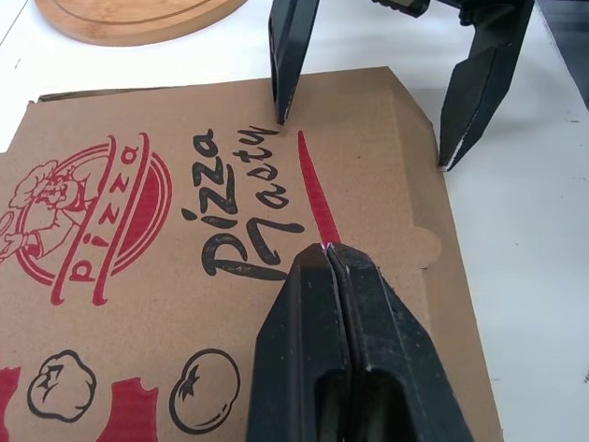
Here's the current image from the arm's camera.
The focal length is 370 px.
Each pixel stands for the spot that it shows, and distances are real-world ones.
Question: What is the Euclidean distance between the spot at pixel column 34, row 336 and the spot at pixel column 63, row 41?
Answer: ~24.3 centimeters

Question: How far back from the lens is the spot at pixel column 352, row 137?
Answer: ~14.8 centimeters

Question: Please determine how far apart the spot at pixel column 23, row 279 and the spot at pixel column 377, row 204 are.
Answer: ~13.5 centimeters

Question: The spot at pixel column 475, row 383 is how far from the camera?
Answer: ~8.7 centimeters

